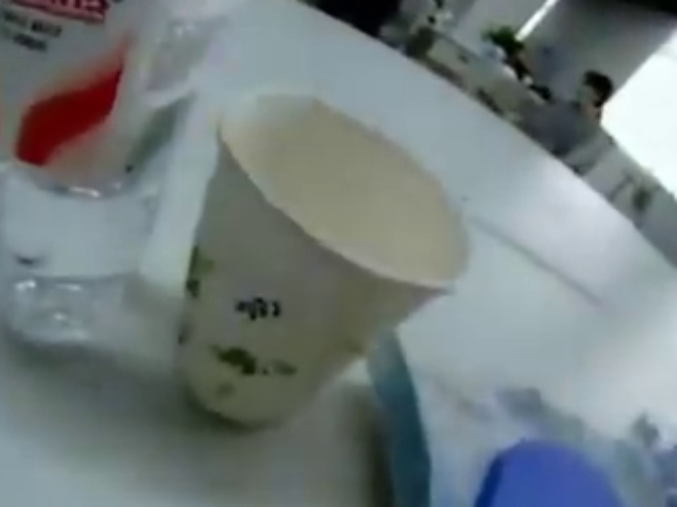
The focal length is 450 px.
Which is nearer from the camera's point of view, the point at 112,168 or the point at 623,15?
the point at 112,168

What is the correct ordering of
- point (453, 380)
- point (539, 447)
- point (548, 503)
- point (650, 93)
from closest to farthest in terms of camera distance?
point (548, 503) < point (539, 447) < point (453, 380) < point (650, 93)

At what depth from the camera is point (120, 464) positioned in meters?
0.104

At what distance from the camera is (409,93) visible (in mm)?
572

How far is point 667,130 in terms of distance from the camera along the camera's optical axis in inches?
116.23

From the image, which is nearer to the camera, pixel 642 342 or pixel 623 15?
pixel 642 342

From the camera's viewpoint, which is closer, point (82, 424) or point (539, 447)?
point (82, 424)

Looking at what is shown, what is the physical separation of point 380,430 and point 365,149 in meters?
0.099

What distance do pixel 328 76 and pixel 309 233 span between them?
1.348 ft

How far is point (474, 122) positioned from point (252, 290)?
63.9cm

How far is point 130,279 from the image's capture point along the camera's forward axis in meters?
0.152

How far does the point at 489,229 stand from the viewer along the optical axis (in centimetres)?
35.1

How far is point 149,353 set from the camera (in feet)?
0.441

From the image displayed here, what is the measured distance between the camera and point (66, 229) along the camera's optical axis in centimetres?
9.3

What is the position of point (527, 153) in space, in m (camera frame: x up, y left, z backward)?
(0.184, -0.316, -0.714)

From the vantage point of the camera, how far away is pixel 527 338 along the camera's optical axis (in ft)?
0.837

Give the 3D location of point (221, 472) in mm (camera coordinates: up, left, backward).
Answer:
(-61, 37, -116)

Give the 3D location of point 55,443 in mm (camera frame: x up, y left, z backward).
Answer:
(-46, 82, -98)

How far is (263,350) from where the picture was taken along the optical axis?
102 mm

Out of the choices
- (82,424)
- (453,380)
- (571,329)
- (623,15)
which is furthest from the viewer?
(623,15)

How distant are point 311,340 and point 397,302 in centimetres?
2.1

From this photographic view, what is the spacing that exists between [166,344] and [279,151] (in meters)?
0.073

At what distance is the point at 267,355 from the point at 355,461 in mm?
63
